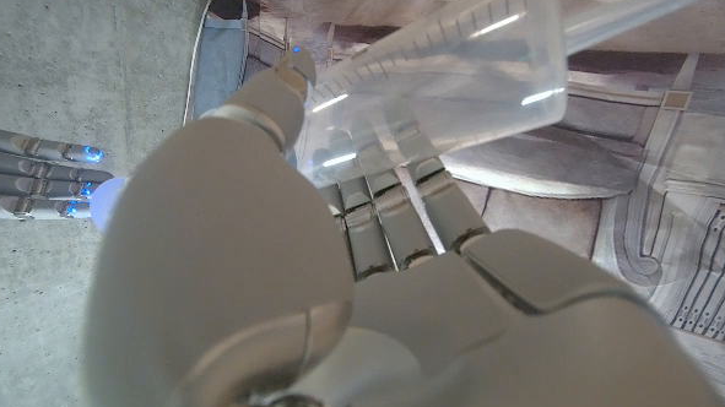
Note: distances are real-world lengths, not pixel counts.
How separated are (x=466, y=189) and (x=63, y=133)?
927mm

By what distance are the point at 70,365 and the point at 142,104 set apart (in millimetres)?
734

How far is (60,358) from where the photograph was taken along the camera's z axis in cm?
74.8

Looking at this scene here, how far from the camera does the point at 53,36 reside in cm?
59.3

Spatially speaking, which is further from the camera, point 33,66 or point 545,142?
point 33,66

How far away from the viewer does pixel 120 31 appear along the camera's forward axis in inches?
27.25

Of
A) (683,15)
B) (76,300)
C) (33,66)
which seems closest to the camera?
(683,15)

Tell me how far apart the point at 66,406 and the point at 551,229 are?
1.349 m

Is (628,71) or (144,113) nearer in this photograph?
(628,71)

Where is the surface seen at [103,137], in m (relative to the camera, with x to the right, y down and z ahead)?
(-0.686, -0.159, 0.713)

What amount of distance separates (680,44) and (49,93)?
1178 mm

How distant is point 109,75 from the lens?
0.692m

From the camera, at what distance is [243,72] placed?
79.8cm

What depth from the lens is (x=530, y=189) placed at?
47.1cm

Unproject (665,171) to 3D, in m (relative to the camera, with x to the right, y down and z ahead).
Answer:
(0.462, -0.045, 0.433)

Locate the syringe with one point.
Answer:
[460, 57]

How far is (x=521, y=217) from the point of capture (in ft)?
1.587

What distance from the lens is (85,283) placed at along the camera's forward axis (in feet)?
2.497
